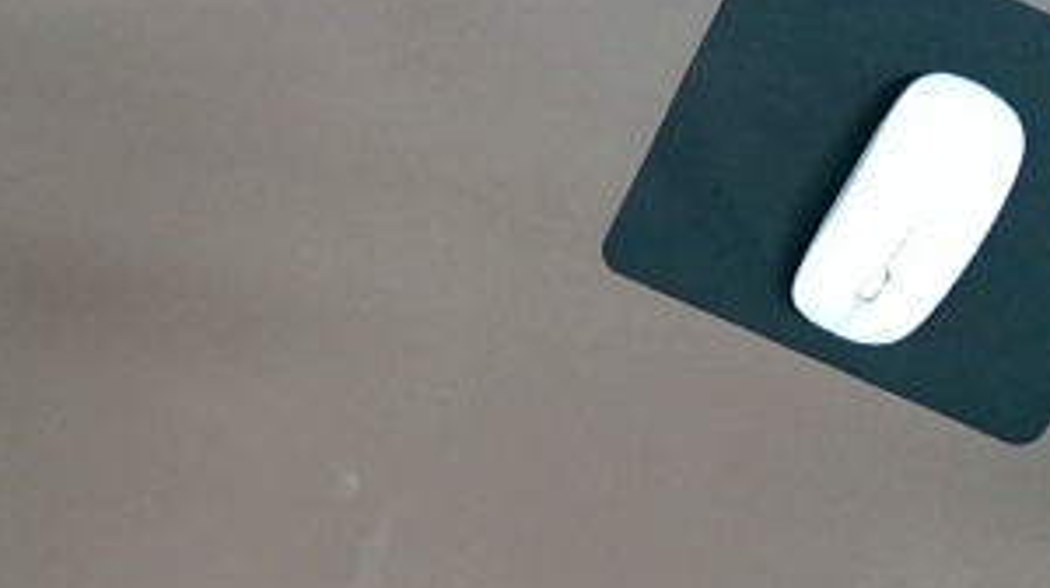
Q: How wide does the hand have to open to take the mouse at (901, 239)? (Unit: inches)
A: 2.3 inches.
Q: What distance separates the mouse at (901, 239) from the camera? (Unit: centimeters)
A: 52.7 centimeters.
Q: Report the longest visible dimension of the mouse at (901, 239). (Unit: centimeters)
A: 11.3 centimeters.
